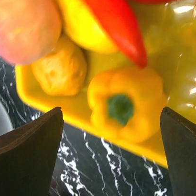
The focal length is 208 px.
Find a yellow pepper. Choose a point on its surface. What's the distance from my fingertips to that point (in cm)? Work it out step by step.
Where the fingertips would meet: at (110, 109), depth ≈ 14.9 cm
Yellow pepper: at (126, 92), depth ≈ 17.6 cm
Ahead = object depth - fingertip depth = 17.6 - 14.9 = 2.7 cm
Right of the fingertips ≈ 1.3 cm
Down from the fingertips ≈ -1.2 cm
Total distance = √(ahead² + right² + down²) = √(2.7² + 1.3² + (-1.2)²) = 3.2 cm
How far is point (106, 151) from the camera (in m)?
0.33
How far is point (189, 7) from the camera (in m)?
0.20
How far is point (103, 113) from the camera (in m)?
0.19
